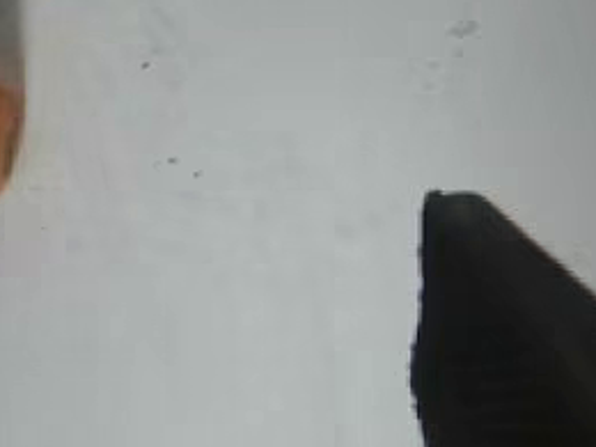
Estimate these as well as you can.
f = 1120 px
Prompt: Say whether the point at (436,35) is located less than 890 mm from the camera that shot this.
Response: yes

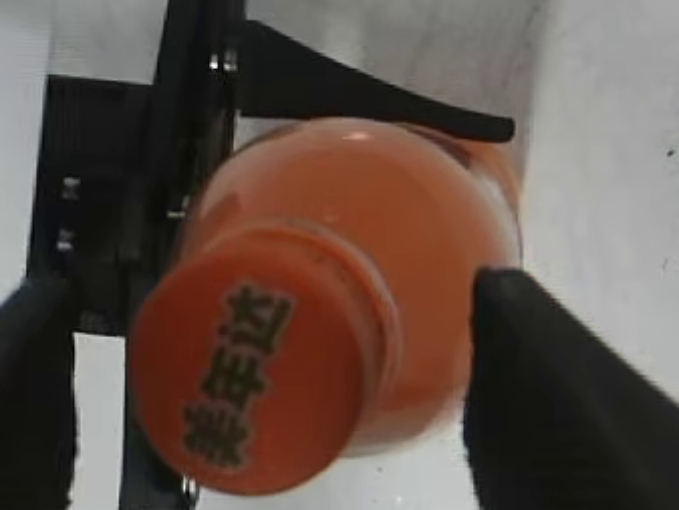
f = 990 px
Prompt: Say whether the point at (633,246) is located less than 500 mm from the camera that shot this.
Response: yes

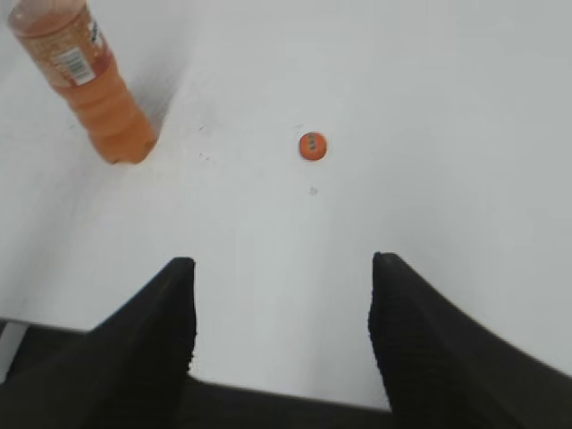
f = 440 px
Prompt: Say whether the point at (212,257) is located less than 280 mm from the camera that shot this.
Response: no

